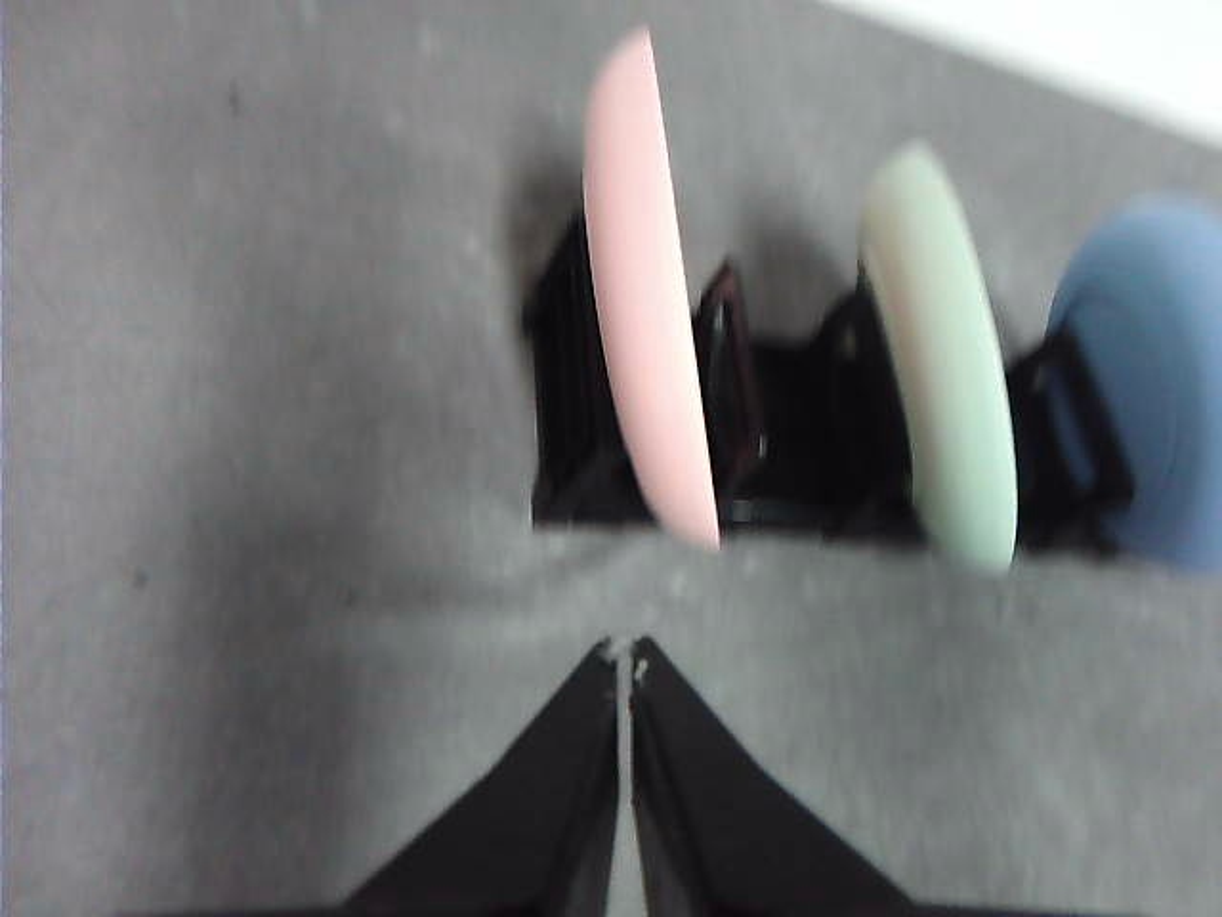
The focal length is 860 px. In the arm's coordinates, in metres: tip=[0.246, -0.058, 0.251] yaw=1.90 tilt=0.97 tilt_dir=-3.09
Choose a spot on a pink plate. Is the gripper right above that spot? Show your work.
Pink plate: pixel (648, 287)
Where the gripper would land: (388, 871)
Error right in the image ≈ 0.036 m
Error up in the image ≈ 0.148 m
Image right, in the arm's axes = (cos(yaw), sin(yaw)) = (cos(1.90), sin(1.90)) = (-0.323, 0.946)
Image up, in the arm's axes = (-sin(yaw), cos(yaw)) = (-0.946, -0.323)
Move = error right × image right + error up × image up = 0.036 × (-0.323, 0.946) + 0.148 × (-0.946, -0.323) = (-0.152, -0.014) m
Target = tip + move = (0.246, -0.058) + (-0.152, -0.014) = (0.094, -0.072) m
Distance to move = √((-0.152)² + (-0.014)²) = 0.153 m
Lined up (within 0.02 m)? 0.153 ≥ 0.02, so no
